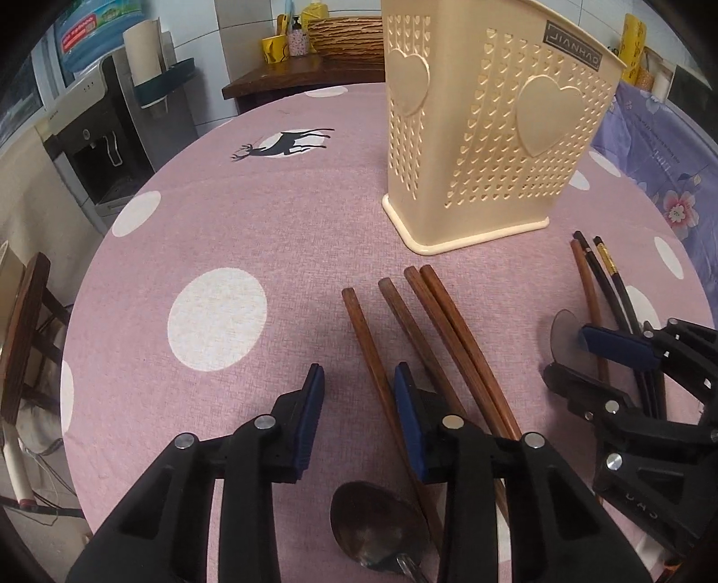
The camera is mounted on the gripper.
**Question:** From this vantage point, how far off is the point at (157, 184)? (in millimetres) A rough figure will do.
**Answer:** 233 mm.

**Question:** If I'm looking through this camera, how far away is the point at (574, 337)? (in millimetres) A rough figure will do.
**Answer:** 121 mm.

**Question:** What's the distance from my viewpoint to the point at (463, 106)? (in millimetres) A rough figure will do.
**Answer:** 83 mm.

**Question:** Give me the depth of the point at (348, 503). (in millimetres) A rough figure will do.
**Answer:** 83 mm.

